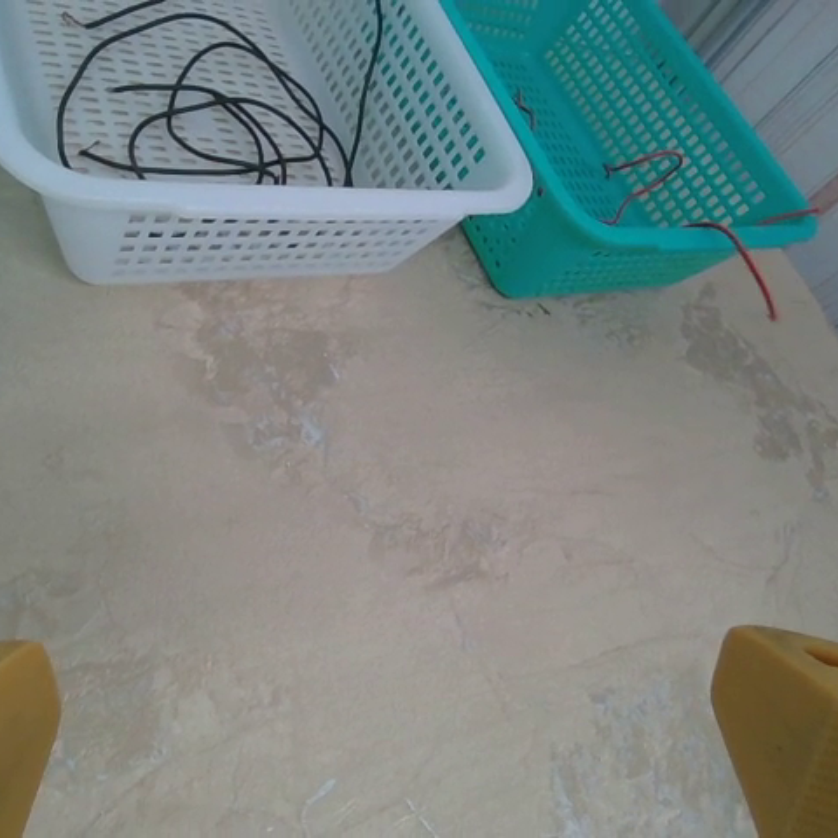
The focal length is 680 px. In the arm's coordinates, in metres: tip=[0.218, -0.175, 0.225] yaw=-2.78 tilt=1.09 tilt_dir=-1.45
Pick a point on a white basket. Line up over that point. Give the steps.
White basket: pixel (442, 161)
Where the gripper would land: (148, 784)
Error right in the picture ≈ 0.100 m
Error up in the picture ≈ 0.327 m
Picture right, in the arm's axes = (cos(yaw), sin(yaw)) = (cos(-2.78), sin(-2.78)) = (-0.935, -0.354)
Picture up, in the arm's axes = (-sin(yaw), cos(yaw)) = (0.354, -0.935)
Move = error right · picture right + error up · picture up = 0.100 · (-0.935, -0.354) + 0.327 · (0.354, -0.935) = (0.022, -0.341) m
Goal = tip + move = (0.218, -0.175) + (0.022, -0.341) = (0.240, -0.516) m
Length of the move = √(0.022² + (-0.341)²) = 0.342 m
Lined up before moving (within 0.02 m)? 0.342 ≥ 0.02, so no
